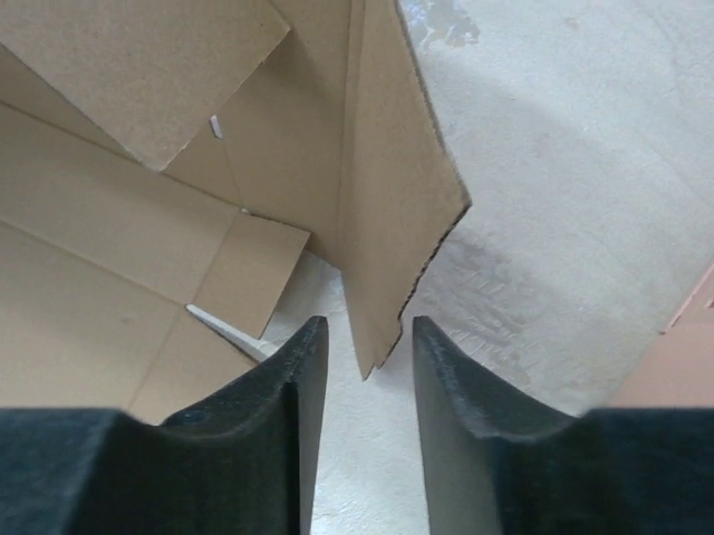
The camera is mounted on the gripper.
Q: Where does the box seen at (143, 144) sit, left or right, with respect to the gripper?
A: left
